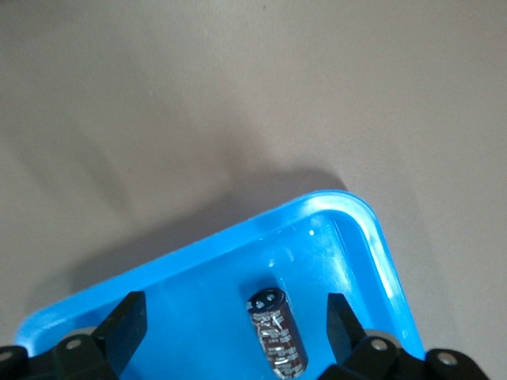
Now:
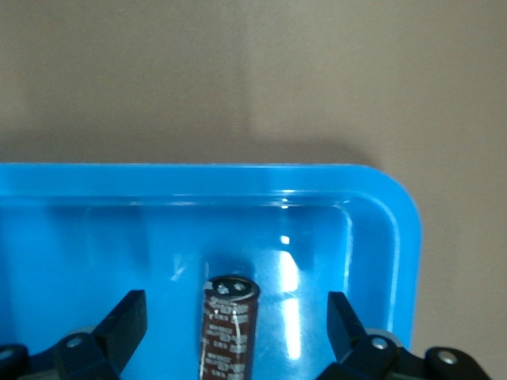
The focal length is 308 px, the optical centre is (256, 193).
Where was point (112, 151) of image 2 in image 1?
[146, 244]
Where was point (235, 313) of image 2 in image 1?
[274, 318]
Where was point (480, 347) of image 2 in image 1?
[468, 264]
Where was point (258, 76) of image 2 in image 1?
[219, 151]
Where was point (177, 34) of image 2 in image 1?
[151, 149]
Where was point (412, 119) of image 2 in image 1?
[343, 129]
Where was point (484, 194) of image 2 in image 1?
[423, 156]
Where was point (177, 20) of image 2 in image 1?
[147, 140]
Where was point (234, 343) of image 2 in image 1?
[282, 336]
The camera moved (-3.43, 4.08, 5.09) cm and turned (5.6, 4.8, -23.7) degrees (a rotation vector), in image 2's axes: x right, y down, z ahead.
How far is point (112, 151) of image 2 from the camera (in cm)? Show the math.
In image 1: (146, 244)
Lens distortion: small
With the camera's turn undone = (146, 244) rotated by (-5.6, -4.8, 23.7) degrees = (97, 220)
Shift in y = 220 - 151 = 69 px
Pixels from centre = 220 - 193 = 27 px
Depth = (focal length * move down - pixels from centre * move ahead) / shift = (308 * 4.08 - 27 * 5.09) / 69 = (1256.64 - 137.43) / 69 = 1119.21 / 69 = 16.2 cm
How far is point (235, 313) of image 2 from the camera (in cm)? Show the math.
In image 1: (274, 318)
Lens distortion: small
With the camera's turn undone = (274, 318) rotated by (-5.6, -4.8, 23.7) degrees = (188, 346)
Shift in x = 188 - 235 = -47 px
Pixels from centre = 188 - 256 = -68 px
Depth = (focal length * move right - pixels from centre * move ahead) / shift = (308 * (-3.43) - (-68) * 5.09) / (-47) = (-1056.44 - (-346.12)) / (-47) = -710.32 / (-47) = 15.1 cm
